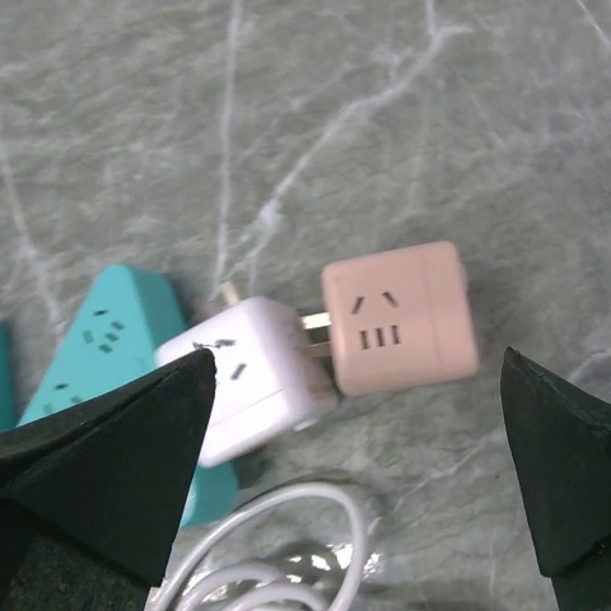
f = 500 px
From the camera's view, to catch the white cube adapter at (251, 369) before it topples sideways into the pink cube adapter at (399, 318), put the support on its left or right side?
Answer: right
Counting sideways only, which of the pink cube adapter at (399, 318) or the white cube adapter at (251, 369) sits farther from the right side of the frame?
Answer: the white cube adapter
